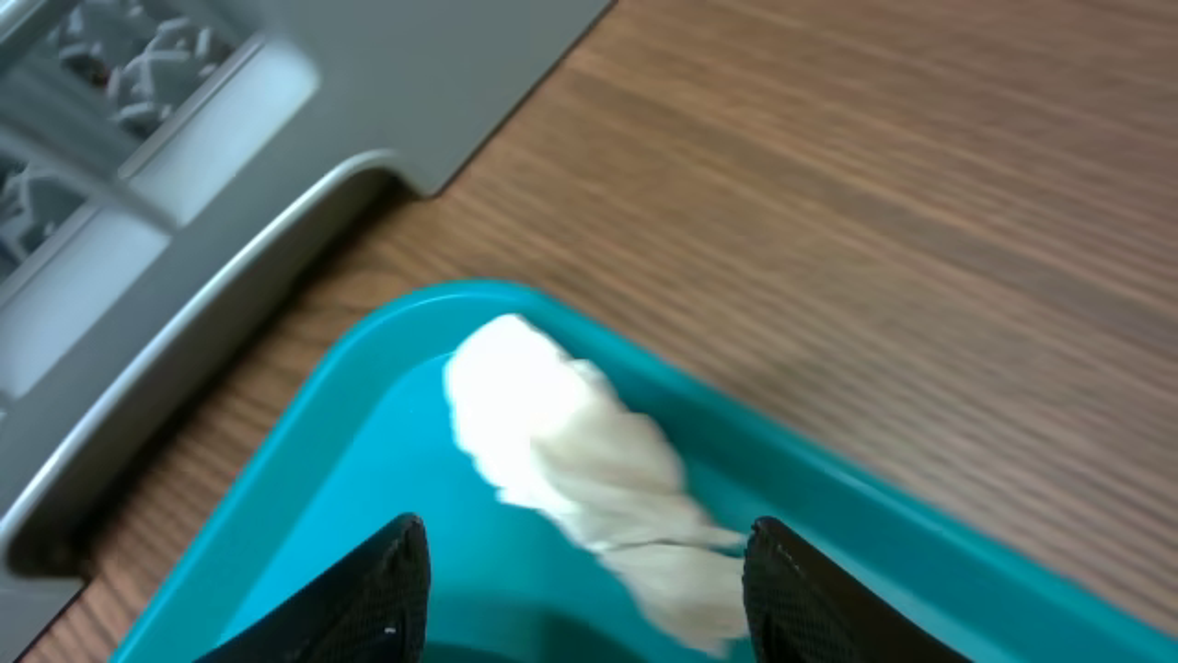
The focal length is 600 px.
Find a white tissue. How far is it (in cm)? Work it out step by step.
Position in the image: (575, 457)
Edge pixels: (562, 531), (658, 431)
Apparent size = √((658 − 562)² + (531 − 431)²) = 139 px
Actual size ≈ 3.1 cm
Depth = focal length × actual size ÷ apparent size = 600 × 3.1 ÷ 139 = 13.4 cm
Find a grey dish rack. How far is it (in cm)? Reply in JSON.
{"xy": [214, 120], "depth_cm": 13.9}
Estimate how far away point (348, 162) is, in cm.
16.5
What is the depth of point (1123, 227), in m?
0.154
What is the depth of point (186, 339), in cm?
16.0
